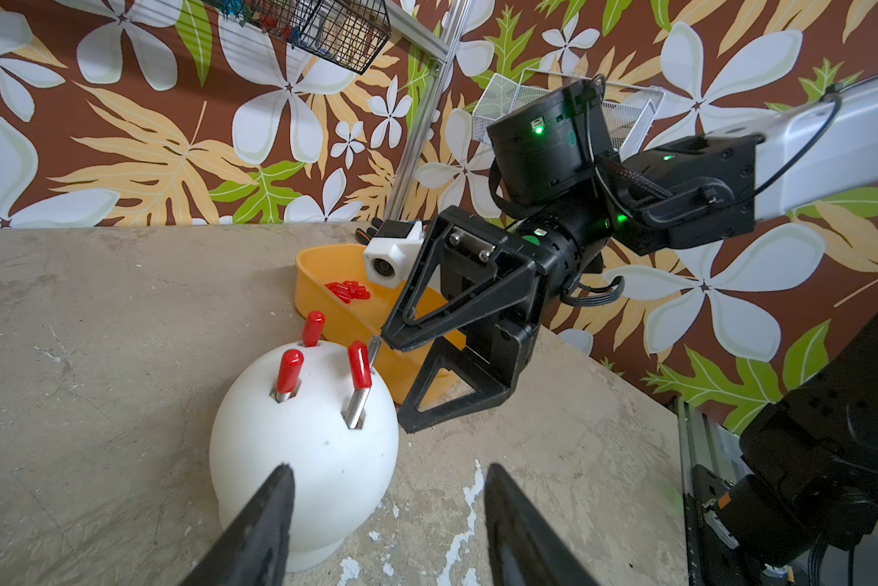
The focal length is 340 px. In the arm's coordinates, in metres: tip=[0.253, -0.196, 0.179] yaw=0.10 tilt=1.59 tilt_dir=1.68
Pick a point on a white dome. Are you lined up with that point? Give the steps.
White dome: at (306, 466)
Spot straight below the gripper: below the image
Error right in the image ≈ -0.023 m
Error up in the image ≈ 0.056 m
Image right, in the arm's axes = (cos(yaw), sin(yaw)) = (cos(0.10), sin(0.10)) = (0.995, 0.100)
Image up, in the arm's axes = (-sin(yaw), cos(yaw)) = (-0.100, 0.995)
Move = error right × image right + error up × image up = -0.023 × (0.995, 0.100) + 0.056 × (-0.100, 0.995) = (-0.028, 0.053) m
New position = tip + move = (0.253, -0.196) + (-0.028, 0.053) = (0.225, -0.143) m
Distance to move = √((-0.028)² + 0.053²) = 0.060 m
Lined up (within 0.02 m)? 0.060 ≥ 0.02, so no
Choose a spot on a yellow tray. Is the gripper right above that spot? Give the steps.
Yellow tray: at (302, 267)
Spot straight below the gripper: below the image
Error right in the image ≈ -0.083 m
Error up in the image ≈ 0.309 m
Image right, in the arm's axes = (cos(yaw), sin(yaw)) = (cos(0.10), sin(0.10)) = (0.995, 0.100)
Image up, in the arm's axes = (-sin(yaw), cos(yaw)) = (-0.100, 0.995)
Move = error right × image right + error up × image up = -0.083 × (0.995, 0.100) + 0.309 × (-0.100, 0.995) = (-0.113, 0.299) m
New position = tip + move = (0.253, -0.196) + (-0.113, 0.299) = (0.140, 0.103) m
Distance to move = √((-0.113)² + 0.299²) = 0.320 m
Lined up (within 0.02 m)? 0.320 ≥ 0.02, so no
